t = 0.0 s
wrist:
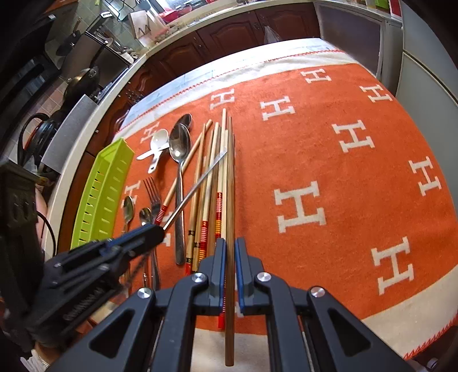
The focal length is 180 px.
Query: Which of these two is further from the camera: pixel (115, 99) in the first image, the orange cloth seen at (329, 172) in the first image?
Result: pixel (115, 99) in the first image
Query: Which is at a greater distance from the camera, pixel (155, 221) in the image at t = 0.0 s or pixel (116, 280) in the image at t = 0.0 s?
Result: pixel (155, 221) in the image at t = 0.0 s
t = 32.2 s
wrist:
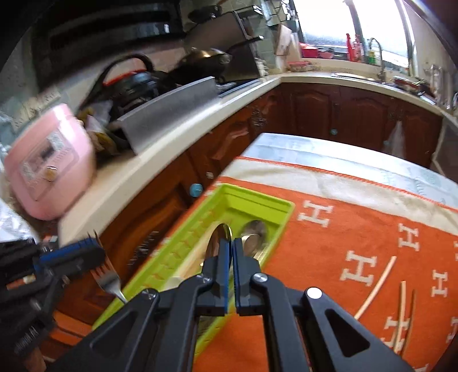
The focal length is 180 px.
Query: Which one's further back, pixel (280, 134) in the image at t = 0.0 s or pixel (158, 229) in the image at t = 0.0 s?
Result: pixel (280, 134) in the image at t = 0.0 s
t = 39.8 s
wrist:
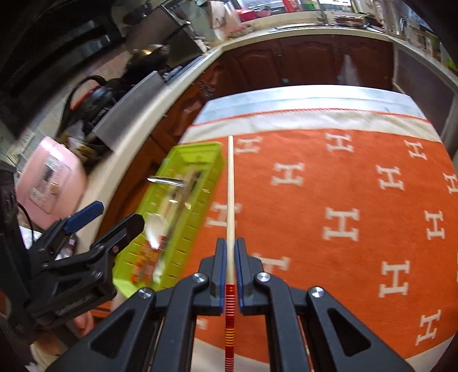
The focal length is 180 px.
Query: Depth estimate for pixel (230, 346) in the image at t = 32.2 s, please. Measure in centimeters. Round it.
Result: around 14cm
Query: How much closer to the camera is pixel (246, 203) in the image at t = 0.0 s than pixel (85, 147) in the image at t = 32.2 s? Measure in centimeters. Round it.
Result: 8cm
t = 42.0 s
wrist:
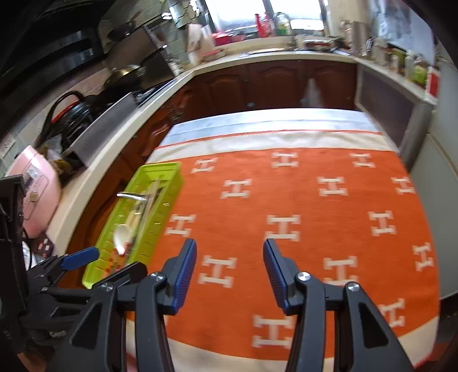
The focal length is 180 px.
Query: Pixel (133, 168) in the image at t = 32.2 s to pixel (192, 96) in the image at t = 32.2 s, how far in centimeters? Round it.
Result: around 27cm
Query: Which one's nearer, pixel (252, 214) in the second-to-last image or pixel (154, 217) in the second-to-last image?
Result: pixel (252, 214) in the second-to-last image
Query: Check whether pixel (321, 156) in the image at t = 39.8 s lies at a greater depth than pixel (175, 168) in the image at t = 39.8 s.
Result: no
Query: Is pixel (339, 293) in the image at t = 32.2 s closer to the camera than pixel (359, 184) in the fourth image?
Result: yes
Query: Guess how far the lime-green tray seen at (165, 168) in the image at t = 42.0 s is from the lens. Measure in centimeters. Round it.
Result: around 36cm
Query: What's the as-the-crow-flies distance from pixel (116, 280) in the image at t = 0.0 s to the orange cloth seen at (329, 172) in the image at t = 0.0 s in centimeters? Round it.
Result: around 21cm
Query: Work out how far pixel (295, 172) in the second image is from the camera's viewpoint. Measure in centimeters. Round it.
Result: around 32cm
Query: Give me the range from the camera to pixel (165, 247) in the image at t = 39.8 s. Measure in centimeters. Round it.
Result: around 26cm
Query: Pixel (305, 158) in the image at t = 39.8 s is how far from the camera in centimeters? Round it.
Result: around 26cm
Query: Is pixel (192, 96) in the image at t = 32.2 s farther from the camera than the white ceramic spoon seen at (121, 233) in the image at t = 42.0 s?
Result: yes
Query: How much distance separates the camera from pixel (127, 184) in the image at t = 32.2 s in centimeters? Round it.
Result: around 27cm
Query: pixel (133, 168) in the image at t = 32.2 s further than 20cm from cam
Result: yes
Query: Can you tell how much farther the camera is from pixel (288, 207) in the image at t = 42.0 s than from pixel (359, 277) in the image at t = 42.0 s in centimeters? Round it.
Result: around 10cm
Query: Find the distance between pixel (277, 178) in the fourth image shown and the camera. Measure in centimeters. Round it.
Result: around 31cm
